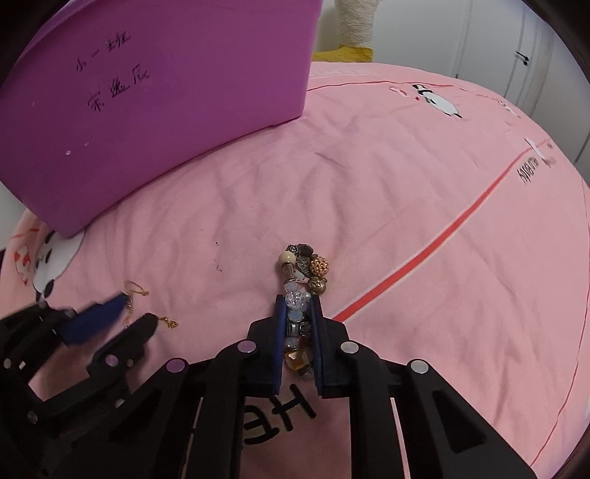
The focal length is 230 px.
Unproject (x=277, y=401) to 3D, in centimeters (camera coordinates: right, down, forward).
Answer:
(-1.0, 7.7, 9.7)

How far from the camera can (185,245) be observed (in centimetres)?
13.9

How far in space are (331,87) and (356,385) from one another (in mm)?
336

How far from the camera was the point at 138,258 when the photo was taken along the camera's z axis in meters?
0.133

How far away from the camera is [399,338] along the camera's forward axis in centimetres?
11.0

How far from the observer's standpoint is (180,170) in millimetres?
175

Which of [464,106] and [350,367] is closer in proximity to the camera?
[350,367]

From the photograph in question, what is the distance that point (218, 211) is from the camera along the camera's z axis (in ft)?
0.500

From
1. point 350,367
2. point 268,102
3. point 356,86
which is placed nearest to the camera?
point 350,367

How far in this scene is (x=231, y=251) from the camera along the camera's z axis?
138 millimetres

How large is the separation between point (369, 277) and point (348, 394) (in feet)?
0.247

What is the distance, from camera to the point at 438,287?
12.3 cm

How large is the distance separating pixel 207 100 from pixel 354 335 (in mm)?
193

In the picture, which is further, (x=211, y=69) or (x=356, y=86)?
(x=356, y=86)

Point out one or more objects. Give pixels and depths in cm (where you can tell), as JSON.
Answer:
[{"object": "pink bed sheet", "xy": [406, 191], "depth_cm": 16.0}, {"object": "beaded bracelet", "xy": [303, 272]}]

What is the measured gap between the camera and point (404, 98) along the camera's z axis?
0.257 metres

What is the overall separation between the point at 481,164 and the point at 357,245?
0.218 meters

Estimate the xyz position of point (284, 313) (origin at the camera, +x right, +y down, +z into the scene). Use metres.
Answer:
(-0.006, 0.029, 0.105)
